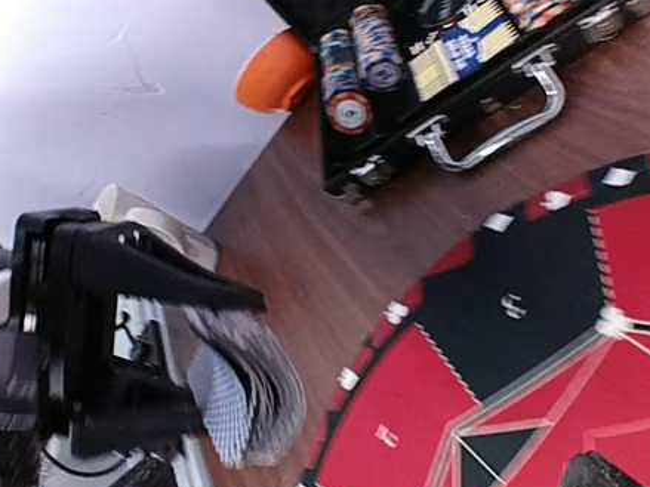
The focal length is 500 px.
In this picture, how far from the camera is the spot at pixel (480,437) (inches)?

The distance between the lens and the spot at pixel (480,437) is 10.4in.

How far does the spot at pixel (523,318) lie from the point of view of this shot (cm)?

The depth of the spot at pixel (523,318) is 27.4cm.

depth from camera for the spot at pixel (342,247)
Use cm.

The range from the camera to the spot at pixel (342,247) is 41.7cm.

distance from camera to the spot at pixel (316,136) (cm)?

From the lens, the spot at pixel (316,136) is about 51.4cm away.

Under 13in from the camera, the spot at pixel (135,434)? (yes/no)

Yes.

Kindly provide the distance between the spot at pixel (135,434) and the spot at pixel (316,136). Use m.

The estimated distance from the spot at pixel (316,136) to the spot at pixel (135,434) is 0.382m.

